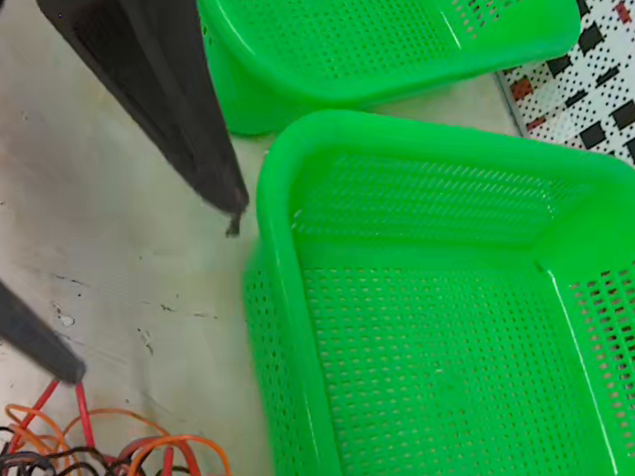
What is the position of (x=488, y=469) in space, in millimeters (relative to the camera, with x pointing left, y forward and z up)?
(-115, 440, -151)

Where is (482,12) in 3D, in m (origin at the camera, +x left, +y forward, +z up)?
(-0.145, 0.611, 0.190)

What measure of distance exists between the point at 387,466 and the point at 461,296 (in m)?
0.152

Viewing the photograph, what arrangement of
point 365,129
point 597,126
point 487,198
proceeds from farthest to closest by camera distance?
point 597,126 → point 487,198 → point 365,129

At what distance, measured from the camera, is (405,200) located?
42.2 centimetres

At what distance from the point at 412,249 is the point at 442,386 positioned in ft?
0.319

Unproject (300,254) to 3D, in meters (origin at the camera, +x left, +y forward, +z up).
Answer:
(0.014, 0.413, -0.011)

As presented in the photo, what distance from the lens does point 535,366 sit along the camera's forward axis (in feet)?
1.671

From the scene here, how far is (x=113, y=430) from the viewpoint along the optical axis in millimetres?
302

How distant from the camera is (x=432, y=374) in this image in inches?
17.46

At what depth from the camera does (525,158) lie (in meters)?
0.441

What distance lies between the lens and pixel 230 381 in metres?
0.354

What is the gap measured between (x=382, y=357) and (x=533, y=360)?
0.152 metres

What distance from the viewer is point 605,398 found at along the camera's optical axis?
523 mm

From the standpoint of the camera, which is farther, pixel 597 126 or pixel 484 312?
pixel 597 126

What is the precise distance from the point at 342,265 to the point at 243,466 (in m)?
0.152

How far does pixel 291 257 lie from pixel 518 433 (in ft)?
0.894

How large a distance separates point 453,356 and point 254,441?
17.8 cm

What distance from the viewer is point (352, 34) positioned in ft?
1.783

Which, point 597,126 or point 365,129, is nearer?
point 365,129

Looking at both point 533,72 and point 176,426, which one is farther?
point 533,72

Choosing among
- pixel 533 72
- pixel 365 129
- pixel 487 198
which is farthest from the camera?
pixel 533 72

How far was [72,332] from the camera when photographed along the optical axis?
31.0 centimetres
